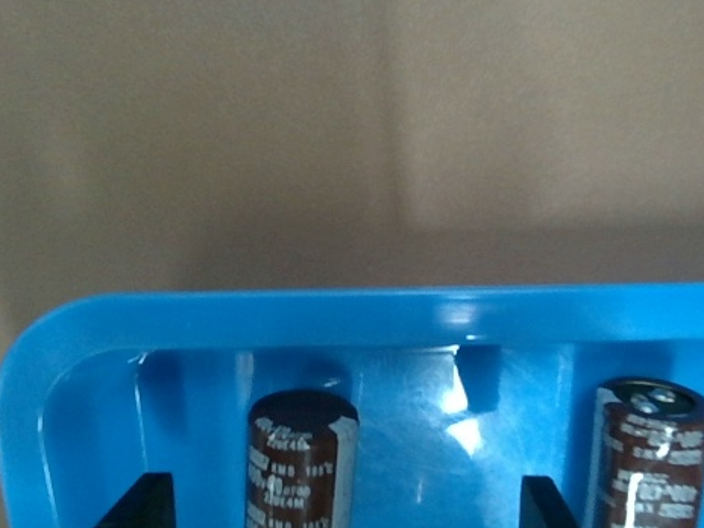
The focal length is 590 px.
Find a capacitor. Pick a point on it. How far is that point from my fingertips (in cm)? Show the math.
Where the fingertips would meet: at (347, 507), depth ≈ 16.4 cm
Capacitor: at (304, 431), depth ≈ 14.9 cm
Ahead = object depth − fingertip depth = 14.9 − 16.4 = -1.5 cm
Right of the fingertips ≈ -1.0 cm
Down from the fingertips ≈ -2.5 cm
Distance = √(ahead² + right² + down²) = √((-1.5)² + (-1.0)² + (-2.5)²) = 3.1 cm
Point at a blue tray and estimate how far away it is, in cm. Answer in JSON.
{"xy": [122, 386], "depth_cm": 16.2}
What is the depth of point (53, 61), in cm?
15.0
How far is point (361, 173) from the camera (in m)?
0.159
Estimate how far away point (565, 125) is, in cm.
15.7
